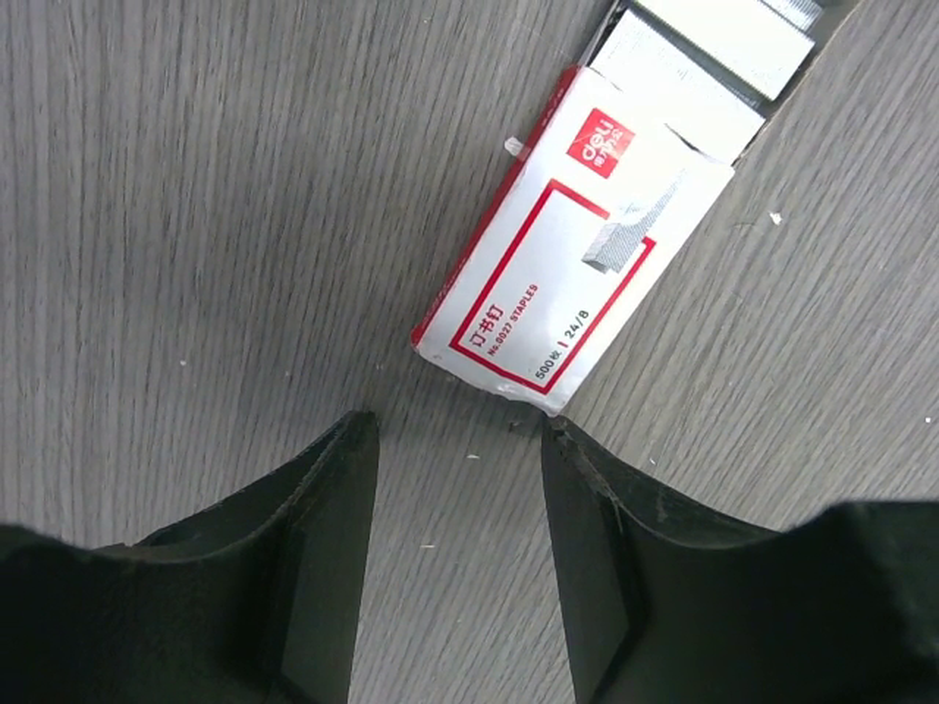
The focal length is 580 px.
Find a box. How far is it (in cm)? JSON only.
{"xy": [618, 175], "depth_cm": 11.4}
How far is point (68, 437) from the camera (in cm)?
15.2
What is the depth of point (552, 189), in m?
0.12
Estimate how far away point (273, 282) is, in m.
0.14
